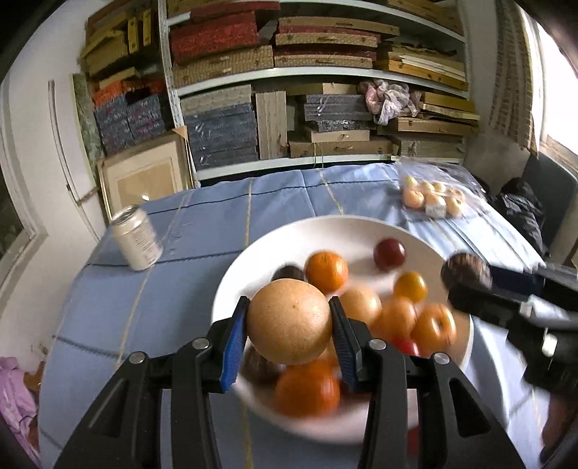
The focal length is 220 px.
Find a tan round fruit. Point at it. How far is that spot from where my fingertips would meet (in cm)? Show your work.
Where the fingertips would meet: at (289, 303), depth: about 13.1 cm
Tan round fruit: at (289, 321), depth: about 9.3 cm
Forward = object depth - fingertip depth = 9.3 - 13.1 = -3.8 cm
Right of the fingertips: about 0.0 cm
Down from the fingertips: about -0.2 cm
Distance = sqrt(forward^2 + right^2 + down^2) = sqrt((-3.8)^2 + 0.0^2 + (-0.2)^2) = 3.8 cm
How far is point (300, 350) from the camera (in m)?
0.09
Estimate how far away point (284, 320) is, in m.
0.09
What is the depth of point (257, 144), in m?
1.14
